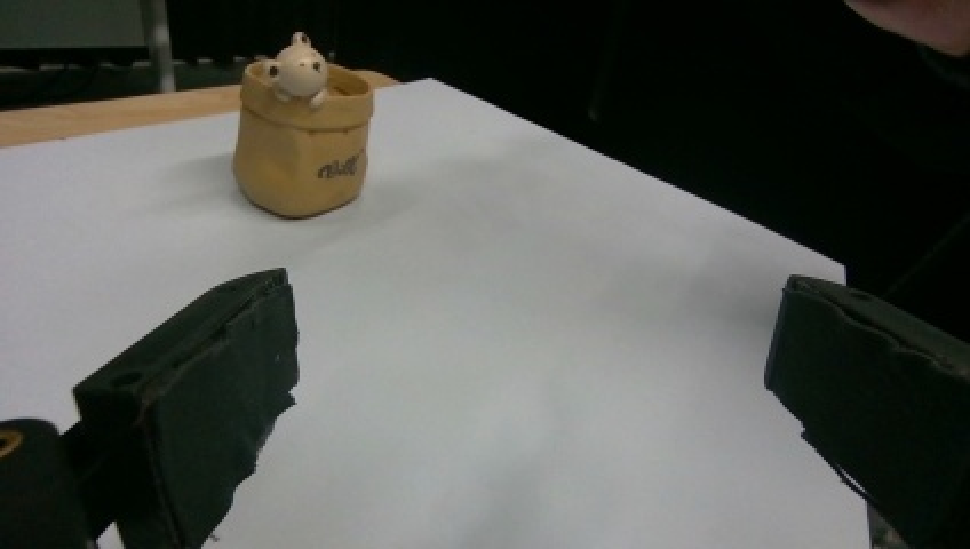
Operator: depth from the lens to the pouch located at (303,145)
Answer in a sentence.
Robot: The estimated depth of the pouch located at (303,145) from the camera is 0.29 meters.
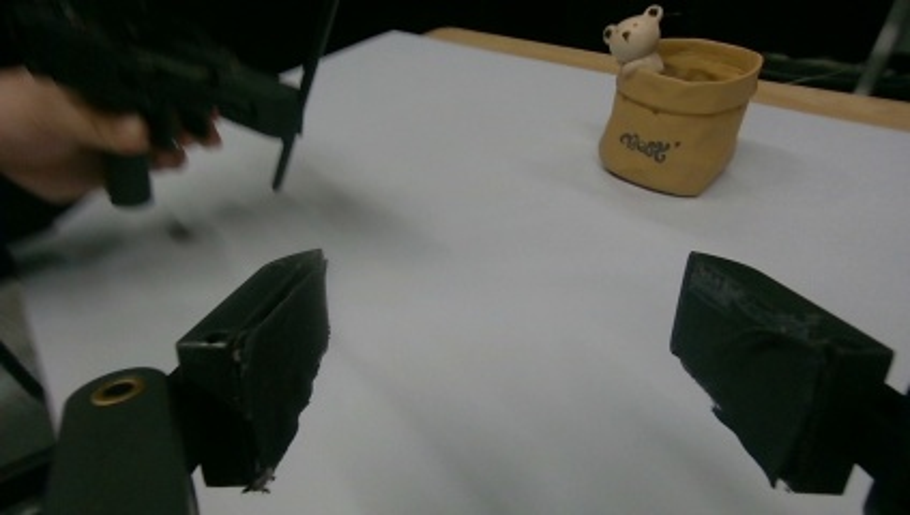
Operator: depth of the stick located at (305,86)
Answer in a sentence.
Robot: The estimated depth of the stick located at (305,86) from the camera is 0.23 meters.
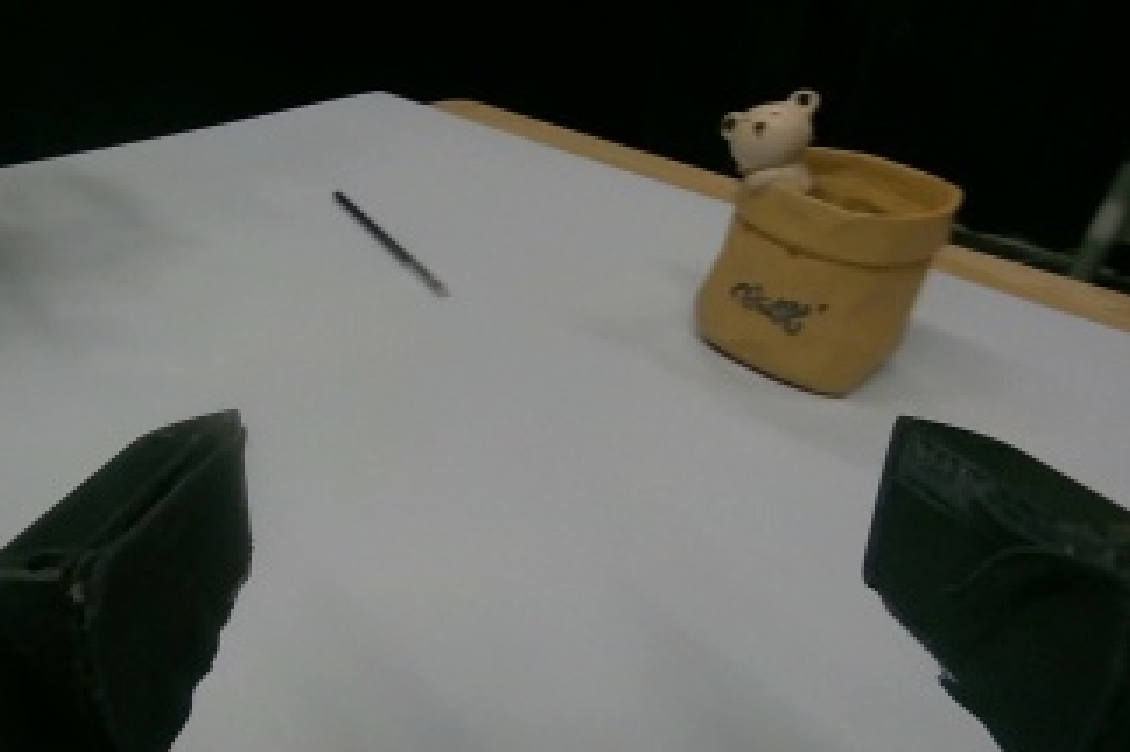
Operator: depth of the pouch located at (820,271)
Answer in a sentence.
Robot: The estimated depth of the pouch located at (820,271) from the camera is 0.28 meters.
